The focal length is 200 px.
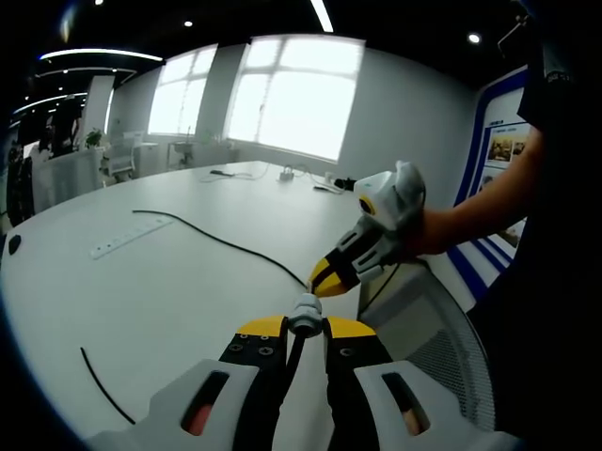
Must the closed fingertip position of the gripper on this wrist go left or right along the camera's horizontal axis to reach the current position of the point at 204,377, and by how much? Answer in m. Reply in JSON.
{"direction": "left", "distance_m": 0.038}

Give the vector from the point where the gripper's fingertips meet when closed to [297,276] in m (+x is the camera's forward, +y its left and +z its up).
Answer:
(0.340, 0.019, -0.055)

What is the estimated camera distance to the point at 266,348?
7.5 cm

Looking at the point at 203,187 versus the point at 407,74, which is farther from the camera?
the point at 407,74

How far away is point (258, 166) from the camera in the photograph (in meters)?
1.820

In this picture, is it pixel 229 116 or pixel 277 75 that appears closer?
pixel 277 75

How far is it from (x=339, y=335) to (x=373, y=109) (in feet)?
8.590

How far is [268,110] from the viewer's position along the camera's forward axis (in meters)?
2.522

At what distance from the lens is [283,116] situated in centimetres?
249.8

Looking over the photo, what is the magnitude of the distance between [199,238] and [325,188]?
45.56 inches

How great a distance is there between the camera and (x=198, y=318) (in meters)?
0.276

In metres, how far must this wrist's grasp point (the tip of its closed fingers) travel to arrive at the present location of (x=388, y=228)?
0.153

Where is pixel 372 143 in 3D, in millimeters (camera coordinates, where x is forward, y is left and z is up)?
(2197, -844, 1044)

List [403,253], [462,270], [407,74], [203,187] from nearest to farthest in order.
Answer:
[403,253], [203,187], [462,270], [407,74]

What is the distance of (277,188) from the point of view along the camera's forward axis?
117.4 centimetres

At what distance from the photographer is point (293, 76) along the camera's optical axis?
2237 mm

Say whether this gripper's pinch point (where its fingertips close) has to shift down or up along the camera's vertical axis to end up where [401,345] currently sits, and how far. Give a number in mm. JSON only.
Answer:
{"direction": "down", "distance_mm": 133}

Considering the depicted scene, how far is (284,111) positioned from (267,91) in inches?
18.24

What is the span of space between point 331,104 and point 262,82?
1.160m

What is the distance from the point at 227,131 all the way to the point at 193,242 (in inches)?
117.57

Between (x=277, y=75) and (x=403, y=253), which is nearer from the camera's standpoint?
(x=403, y=253)

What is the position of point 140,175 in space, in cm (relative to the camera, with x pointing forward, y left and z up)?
(246.1, 279.5, 90.2)

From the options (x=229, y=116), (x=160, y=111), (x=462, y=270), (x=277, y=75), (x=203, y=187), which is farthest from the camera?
(x=160, y=111)

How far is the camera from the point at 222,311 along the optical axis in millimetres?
308

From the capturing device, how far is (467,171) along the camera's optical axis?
1.529m

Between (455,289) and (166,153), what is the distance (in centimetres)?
466.8

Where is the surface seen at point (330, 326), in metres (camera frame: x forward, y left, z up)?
(0.096, -0.014, -0.052)
